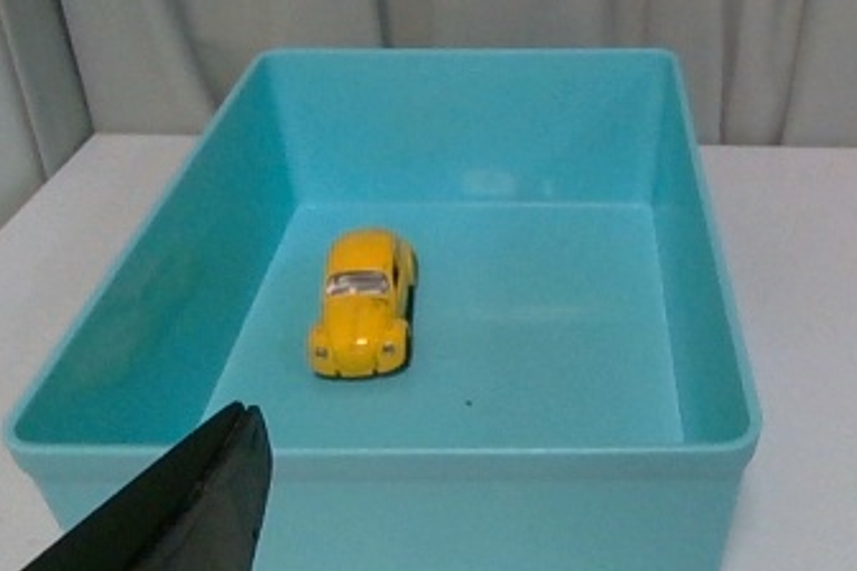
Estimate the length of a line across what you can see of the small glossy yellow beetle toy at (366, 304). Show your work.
Physical size ~ 4.3 cm
Opposite edges: (322, 302), (411, 308)
Size in the image = sqrt((411 - 322)**2 + (308 - 302)**2) = 89 px
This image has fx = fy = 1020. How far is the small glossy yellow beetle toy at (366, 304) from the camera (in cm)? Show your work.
Distance = focal length * physical size / size in the image = 1020 * 4.3 / 89 = 49.3 cm
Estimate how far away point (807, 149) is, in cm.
69.9
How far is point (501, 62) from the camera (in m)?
0.58
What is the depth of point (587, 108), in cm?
59.3
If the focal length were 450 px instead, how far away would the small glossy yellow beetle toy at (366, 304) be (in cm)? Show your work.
Distance = focal length * physical size / size in the image = 450 * 4.3 / 89 = 21.7 cm
